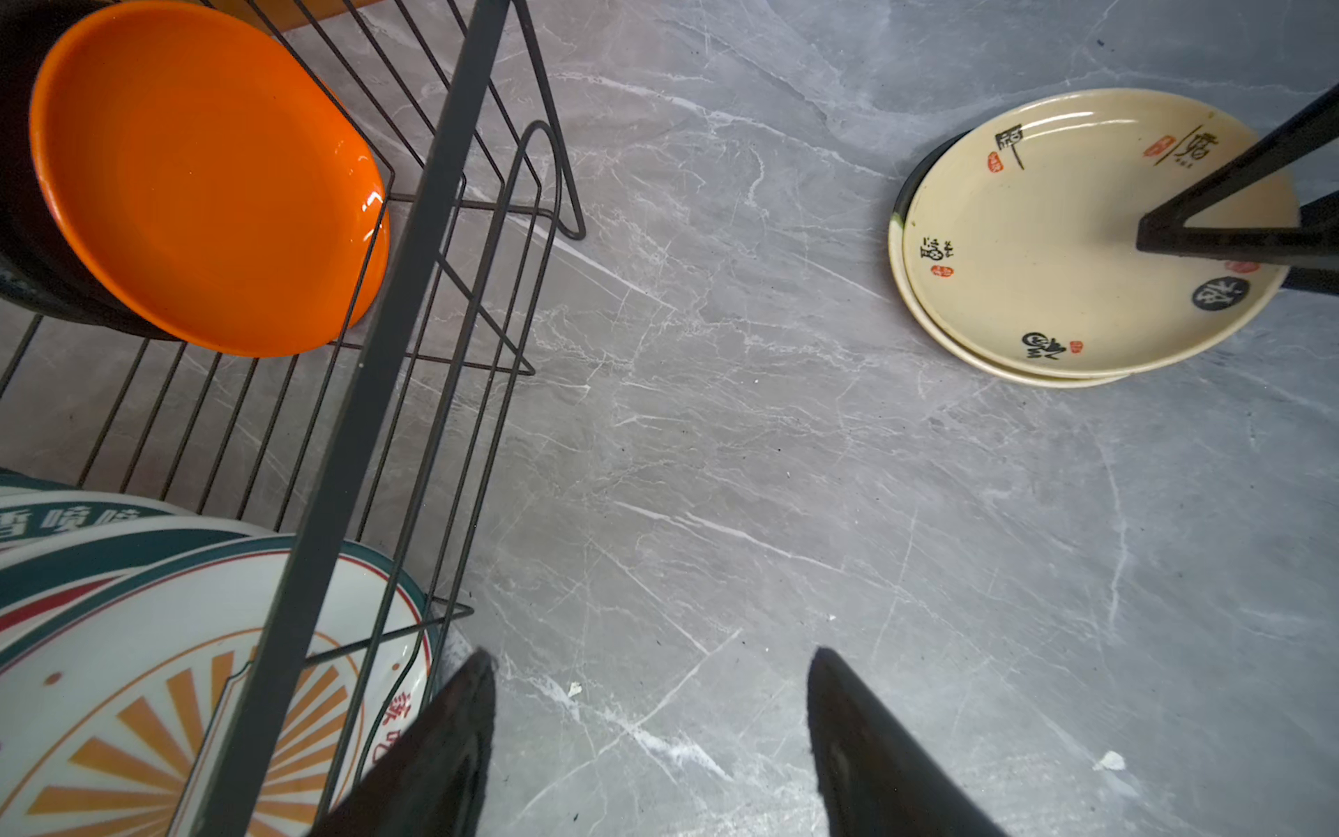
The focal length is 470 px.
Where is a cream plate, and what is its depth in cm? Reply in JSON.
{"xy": [1029, 274], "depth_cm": 25.9}
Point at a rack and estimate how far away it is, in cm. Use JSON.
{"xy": [281, 443], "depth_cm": 29.9}
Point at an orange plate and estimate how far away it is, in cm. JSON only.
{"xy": [211, 178], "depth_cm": 22.9}
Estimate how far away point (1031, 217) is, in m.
0.266
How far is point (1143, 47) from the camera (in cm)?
29.5
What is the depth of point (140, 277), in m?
0.204
